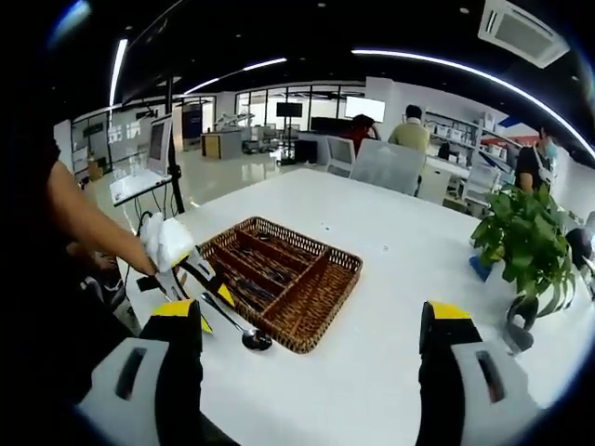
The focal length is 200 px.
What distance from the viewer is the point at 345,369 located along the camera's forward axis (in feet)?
0.821

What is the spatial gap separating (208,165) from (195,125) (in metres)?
2.600

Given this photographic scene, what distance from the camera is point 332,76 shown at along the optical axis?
474.5cm

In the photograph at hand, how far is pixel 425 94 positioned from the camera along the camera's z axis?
370.9cm

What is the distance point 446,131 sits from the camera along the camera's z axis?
3.727 meters

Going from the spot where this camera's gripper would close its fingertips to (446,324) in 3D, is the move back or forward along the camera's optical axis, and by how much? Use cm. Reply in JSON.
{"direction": "back", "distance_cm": 6.5}

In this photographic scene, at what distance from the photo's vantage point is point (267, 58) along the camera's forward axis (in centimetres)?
356.0

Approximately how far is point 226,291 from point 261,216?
418 mm

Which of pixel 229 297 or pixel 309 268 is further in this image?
pixel 309 268

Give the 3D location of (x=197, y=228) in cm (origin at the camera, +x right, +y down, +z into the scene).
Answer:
(-38.2, 4.0, 60.4)

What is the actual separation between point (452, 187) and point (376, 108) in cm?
170.5

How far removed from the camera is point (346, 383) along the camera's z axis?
225 millimetres

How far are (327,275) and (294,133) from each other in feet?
17.715

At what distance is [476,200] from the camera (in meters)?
1.849

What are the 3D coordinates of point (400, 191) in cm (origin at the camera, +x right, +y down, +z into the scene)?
(59.8, -16.0, 116.7)

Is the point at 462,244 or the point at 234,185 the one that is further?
the point at 234,185

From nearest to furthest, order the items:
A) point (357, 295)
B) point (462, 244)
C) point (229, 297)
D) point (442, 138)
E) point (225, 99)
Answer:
point (229, 297), point (357, 295), point (462, 244), point (442, 138), point (225, 99)

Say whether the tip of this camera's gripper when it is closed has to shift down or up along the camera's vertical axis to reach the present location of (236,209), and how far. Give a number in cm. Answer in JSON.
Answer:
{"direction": "up", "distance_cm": 8.3}

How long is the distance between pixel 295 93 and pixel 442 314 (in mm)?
6802

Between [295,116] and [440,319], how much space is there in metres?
4.693

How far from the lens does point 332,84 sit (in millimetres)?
5023

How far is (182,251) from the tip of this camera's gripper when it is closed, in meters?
0.203

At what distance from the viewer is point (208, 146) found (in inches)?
188.72

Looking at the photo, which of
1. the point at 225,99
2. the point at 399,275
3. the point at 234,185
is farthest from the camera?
the point at 225,99

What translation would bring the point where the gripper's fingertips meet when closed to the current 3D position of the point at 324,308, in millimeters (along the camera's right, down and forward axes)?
(24, 132, 243)

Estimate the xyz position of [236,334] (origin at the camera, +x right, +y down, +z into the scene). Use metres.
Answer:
(-0.130, 0.217, 0.295)

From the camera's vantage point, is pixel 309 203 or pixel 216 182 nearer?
pixel 309 203
